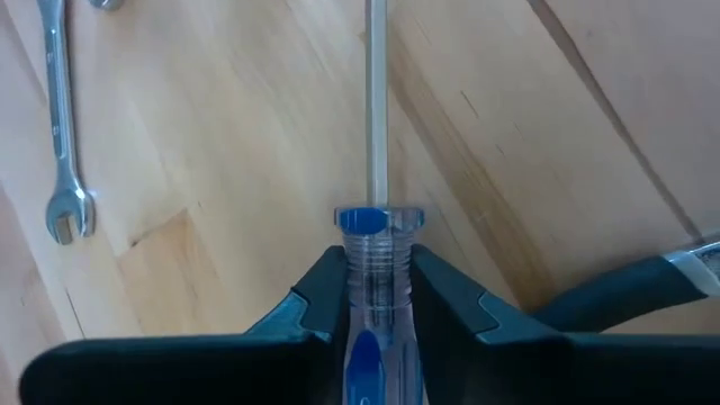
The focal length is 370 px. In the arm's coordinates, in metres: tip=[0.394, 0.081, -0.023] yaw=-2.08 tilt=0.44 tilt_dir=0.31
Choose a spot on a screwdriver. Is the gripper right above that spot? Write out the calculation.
Screwdriver: pixel (366, 270)
Where the gripper would land: (393, 261)
Error right in the picture ≈ -0.002 m
Error up in the picture ≈ 0.002 m
Picture right, in the arm's axes = (cos(yaw), sin(yaw)) = (cos(-2.08), sin(-2.08)) = (-0.487, -0.873)
Picture up, in the arm's axes = (-sin(yaw), cos(yaw)) = (0.873, -0.487)
Move = error right * picture right + error up * picture up = -0.002 * (-0.487, -0.873) + 0.002 * (0.873, -0.487) = (0.003, 0.001) m
Goal = tip + move = (0.394, 0.081) + (0.003, 0.001) = (0.397, 0.082) m
Length of the move = sqrt(0.003^2 + 0.001^2) = 0.003 m
Lined up (within 0.02 m)? 0.003 < 0.02, so yes
